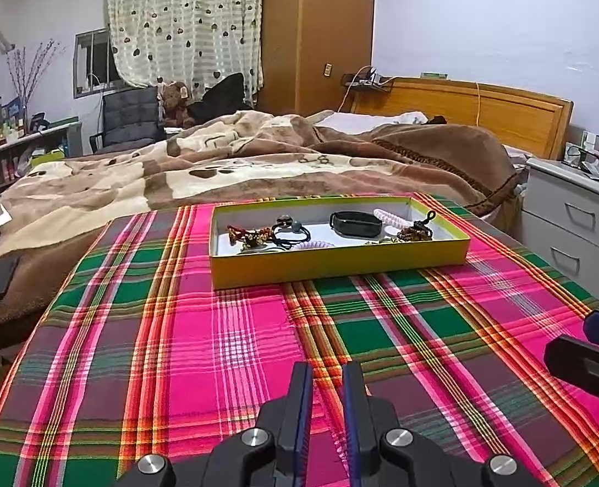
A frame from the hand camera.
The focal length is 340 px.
the spot at pixel <582, 92> distance to camera ... 908 millimetres.
est. distance the spot at pixel <333, 191> to the spot at pixel <150, 293> ... 594 millimetres.
which nearer the spot at pixel <72, 105> or the spot at pixel <544, 253> ... The spot at pixel <544, 253>.
nearest to cam (the spot at pixel <150, 293>|the spot at pixel <333, 191>) ... The spot at pixel <150, 293>.
the spot at pixel <399, 299> depth (from camera) ... 294 millimetres.
camera range to the spot at pixel <523, 218> ... 880 millimetres.
3D distance between the spot at pixel <582, 92> and the spot at pixel <544, 253> ... 779 millimetres.
